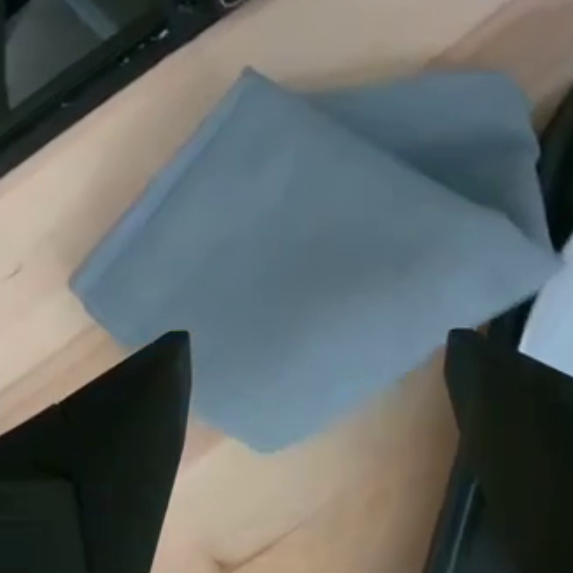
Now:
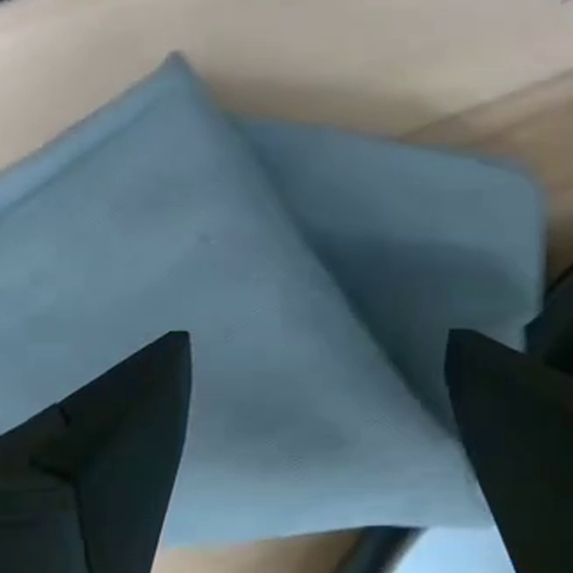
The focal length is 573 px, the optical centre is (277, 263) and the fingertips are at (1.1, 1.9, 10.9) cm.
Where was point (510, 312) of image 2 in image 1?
[524, 155]
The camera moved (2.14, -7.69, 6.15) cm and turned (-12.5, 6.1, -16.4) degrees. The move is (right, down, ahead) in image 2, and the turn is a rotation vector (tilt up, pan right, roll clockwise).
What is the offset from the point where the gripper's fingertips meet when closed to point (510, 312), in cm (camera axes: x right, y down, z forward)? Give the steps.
Match in image 1: (524, 155)
Lens distortion: small
Corrected for the turn = (524, 155) rotated by (12.5, -6.1, 16.4) degrees = (504, 96)
Disparity in y = 96 − 312 = -216 px
Pixels from centre = 96 − 263 = -167 px
Depth = (focal length × move down − pixels from centre × move ahead) / disparity = (573 × (-7.69) − (-167) × 6.15) / (-216) = (-4406.37 − (-1027.05)) / (-216) = -3379.32 / (-216) = 15.6 cm
Right of the camera = (x − centre x) × depth / focal length = (510 − 277) × 15.6 / 573 = 6.3 cm
Down from the camera = (y − centre y) × depth / focal length = (312 − 263) × 15.6 / 573 = 1.3 cm
From the fingertips = (right, down, depth) − fingertips = (6.3, 1.3, 15.6) − (1.1, 1.9, 10.9) = (5.2, -0.6, 4.7) cm
Between the fingers? no
